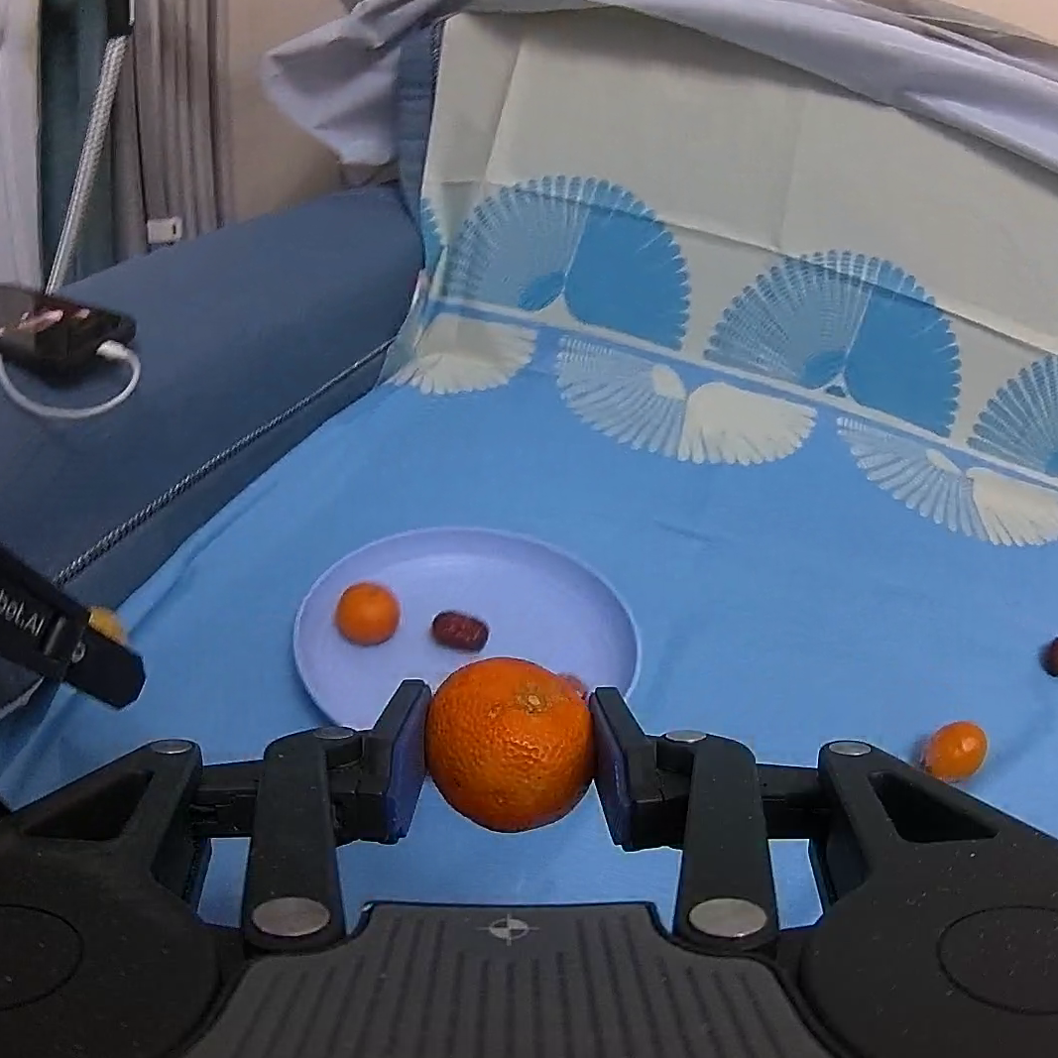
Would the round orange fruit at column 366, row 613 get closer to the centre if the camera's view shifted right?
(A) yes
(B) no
(B) no
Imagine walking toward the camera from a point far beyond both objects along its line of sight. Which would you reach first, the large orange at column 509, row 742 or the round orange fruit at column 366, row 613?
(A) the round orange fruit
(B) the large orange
(A) the round orange fruit
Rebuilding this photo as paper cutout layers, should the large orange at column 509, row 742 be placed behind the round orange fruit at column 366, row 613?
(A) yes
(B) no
(B) no
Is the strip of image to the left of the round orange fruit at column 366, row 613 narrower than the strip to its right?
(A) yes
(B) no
(A) yes
